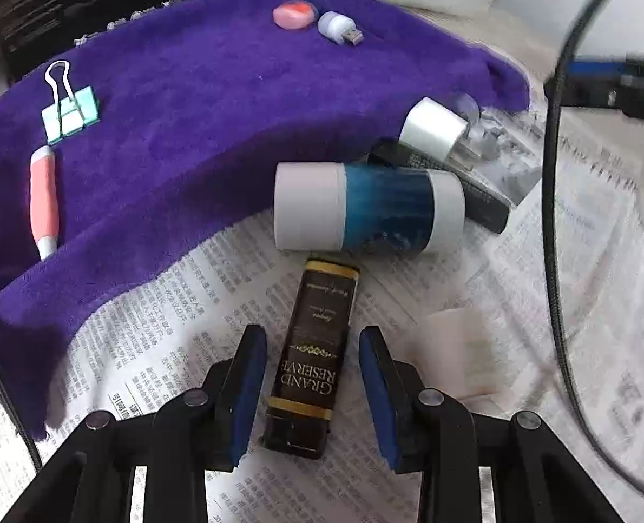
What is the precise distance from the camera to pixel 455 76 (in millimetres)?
166

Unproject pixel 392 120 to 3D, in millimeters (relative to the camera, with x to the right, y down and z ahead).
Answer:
(37, -74, 161)

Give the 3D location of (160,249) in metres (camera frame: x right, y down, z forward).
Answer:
(-0.066, -0.005, 0.124)

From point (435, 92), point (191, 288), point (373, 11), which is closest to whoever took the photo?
point (191, 288)

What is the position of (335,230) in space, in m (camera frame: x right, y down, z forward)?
(0.005, -0.011, 0.123)

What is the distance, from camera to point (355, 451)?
0.109 metres

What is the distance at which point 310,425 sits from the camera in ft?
0.346

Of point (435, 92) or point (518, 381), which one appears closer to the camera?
point (518, 381)

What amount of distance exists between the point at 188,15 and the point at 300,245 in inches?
9.42

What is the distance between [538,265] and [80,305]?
0.728 feet

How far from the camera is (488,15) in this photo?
33.7cm

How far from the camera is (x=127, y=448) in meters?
0.064

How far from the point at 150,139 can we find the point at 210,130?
0.036 metres

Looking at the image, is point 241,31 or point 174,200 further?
point 241,31

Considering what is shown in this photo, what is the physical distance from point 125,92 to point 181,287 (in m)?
0.162

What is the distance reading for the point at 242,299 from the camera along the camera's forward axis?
134 mm

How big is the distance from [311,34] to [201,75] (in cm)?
10.2

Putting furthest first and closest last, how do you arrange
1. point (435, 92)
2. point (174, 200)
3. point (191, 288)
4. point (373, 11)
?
point (373, 11) > point (435, 92) > point (191, 288) > point (174, 200)

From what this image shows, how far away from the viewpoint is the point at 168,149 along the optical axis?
6.33 inches

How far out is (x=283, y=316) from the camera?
0.435ft

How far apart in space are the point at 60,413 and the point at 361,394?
132mm

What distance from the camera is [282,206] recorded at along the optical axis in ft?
0.389

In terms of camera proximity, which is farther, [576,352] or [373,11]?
[373,11]
